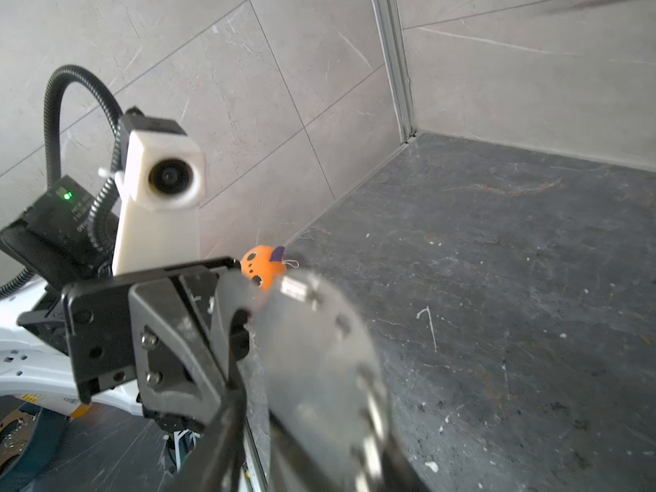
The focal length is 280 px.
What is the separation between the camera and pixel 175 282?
0.15 metres

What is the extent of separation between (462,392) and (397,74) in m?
0.70

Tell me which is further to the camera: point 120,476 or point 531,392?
point 120,476

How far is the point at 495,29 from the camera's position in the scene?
0.54m

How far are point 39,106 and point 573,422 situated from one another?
33.36 inches

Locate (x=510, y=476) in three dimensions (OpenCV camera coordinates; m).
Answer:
(0.185, 0.222, 0.309)

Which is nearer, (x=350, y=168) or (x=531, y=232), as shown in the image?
(x=531, y=232)

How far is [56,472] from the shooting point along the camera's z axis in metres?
0.50

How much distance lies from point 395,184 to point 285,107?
31.3cm

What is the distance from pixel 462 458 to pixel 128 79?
73.6cm

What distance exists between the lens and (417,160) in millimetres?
713

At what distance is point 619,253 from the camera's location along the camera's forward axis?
0.41 metres

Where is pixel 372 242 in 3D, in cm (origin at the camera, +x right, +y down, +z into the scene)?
(8.9, -0.8, 59.0)

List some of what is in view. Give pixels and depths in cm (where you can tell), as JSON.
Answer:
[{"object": "orange shark plush", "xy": [262, 268], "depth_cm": 53.1}, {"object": "blurred plate", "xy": [315, 353]}]

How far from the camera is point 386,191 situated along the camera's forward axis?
0.68 meters

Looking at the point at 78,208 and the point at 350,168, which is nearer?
the point at 78,208

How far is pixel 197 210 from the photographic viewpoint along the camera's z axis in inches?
6.07

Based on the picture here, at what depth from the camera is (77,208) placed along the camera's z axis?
177mm
